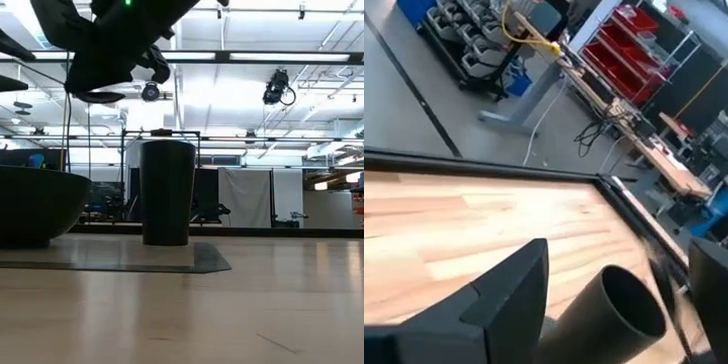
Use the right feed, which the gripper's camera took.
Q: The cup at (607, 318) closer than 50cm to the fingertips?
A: yes
